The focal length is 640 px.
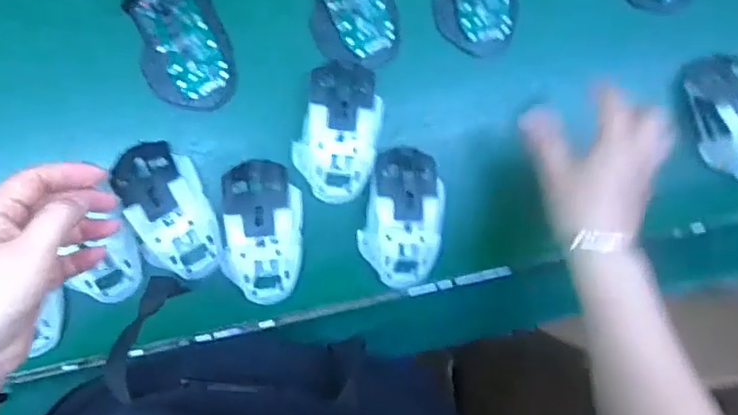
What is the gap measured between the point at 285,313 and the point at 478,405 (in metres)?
0.485

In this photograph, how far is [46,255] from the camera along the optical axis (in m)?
0.322

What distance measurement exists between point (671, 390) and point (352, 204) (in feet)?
0.864

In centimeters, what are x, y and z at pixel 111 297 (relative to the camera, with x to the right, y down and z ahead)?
(-20.8, 7.2, 50.1)

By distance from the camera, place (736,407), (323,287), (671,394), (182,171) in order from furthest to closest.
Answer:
1. (736,407)
2. (323,287)
3. (182,171)
4. (671,394)

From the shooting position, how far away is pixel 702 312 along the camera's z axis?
0.936 m

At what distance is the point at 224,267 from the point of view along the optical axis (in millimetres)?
526

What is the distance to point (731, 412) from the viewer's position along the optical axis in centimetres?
105.5

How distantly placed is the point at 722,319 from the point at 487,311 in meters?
0.484

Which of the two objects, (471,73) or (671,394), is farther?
(471,73)

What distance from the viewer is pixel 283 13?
0.600m

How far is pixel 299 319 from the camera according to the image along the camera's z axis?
55.3 centimetres

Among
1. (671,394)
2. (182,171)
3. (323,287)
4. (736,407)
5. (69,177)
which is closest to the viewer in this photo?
(69,177)

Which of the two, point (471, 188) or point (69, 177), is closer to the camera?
point (69, 177)

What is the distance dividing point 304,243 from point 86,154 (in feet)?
0.949

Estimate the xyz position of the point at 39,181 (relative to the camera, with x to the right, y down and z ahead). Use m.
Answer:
(-0.195, -0.015, 0.362)

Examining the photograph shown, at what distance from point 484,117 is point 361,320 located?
0.214 m

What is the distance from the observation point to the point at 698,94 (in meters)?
0.613

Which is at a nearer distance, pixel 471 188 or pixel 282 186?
pixel 282 186

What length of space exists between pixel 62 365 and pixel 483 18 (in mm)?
464

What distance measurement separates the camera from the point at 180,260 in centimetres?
50.7

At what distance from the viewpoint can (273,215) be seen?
0.509 m

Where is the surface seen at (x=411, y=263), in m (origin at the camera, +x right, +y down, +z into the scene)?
(0.034, 0.047, 0.550)
